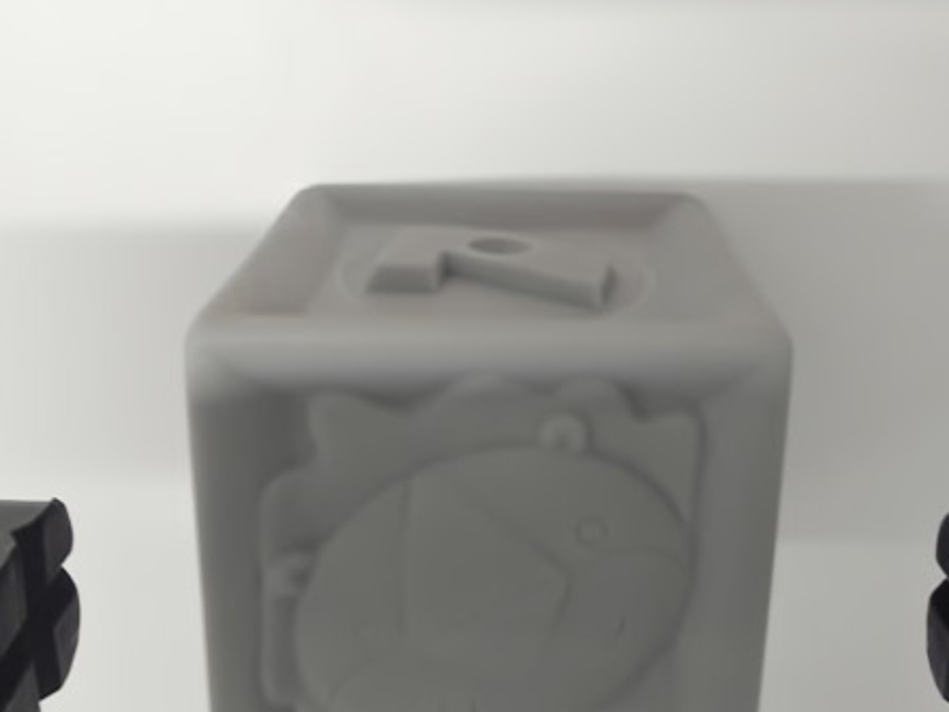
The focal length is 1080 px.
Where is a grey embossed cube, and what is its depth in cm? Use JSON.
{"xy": [489, 412], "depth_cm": 9.8}
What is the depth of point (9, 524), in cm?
9.8
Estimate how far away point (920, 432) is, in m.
0.155
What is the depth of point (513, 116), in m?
0.141
